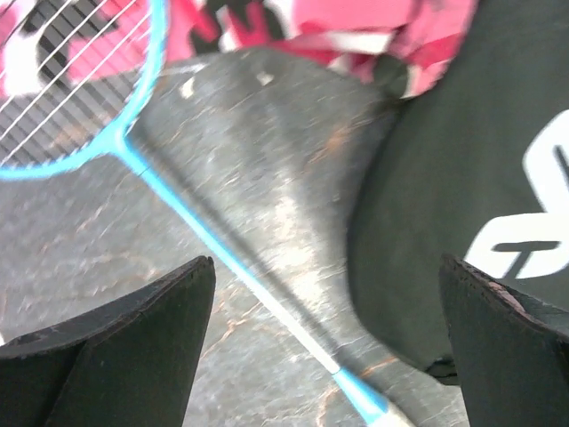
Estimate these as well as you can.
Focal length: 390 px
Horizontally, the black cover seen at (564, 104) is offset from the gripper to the right.
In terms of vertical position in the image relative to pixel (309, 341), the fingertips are further up.
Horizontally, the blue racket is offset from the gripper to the left.
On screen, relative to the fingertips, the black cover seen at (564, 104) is higher.
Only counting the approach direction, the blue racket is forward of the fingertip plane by 12 cm.
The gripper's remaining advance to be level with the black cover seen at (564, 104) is 11 cm.
